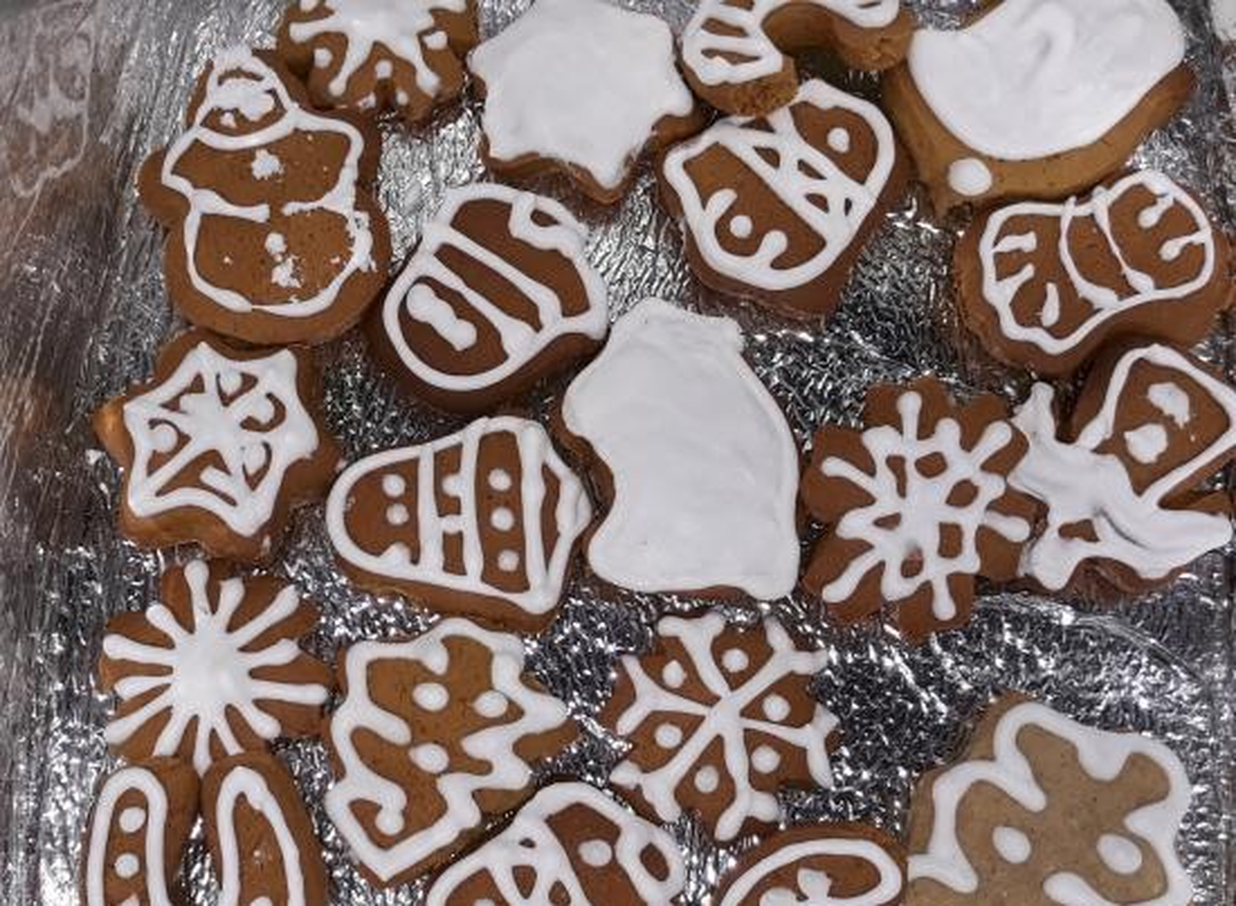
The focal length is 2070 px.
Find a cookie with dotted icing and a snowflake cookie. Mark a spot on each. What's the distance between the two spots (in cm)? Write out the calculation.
Cookie with dotted icing: at (268, 207), depth ≈ 49.5 cm
Snowflake cookie: at (915, 506), depth ≈ 48.8 cm
Gap in the image plane ≈ 17.0 cm
Depth gap = 49.5 − 48.8 = 0.7 cm
Total distance = √(gap in the image plane² + depth gap²) = √(17.0² + 0.7²) = 17.0 cm
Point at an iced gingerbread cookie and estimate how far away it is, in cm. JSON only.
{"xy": [686, 459], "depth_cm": 48.5}
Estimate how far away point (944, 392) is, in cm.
49.8
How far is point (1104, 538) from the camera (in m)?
0.489
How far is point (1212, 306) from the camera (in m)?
0.499
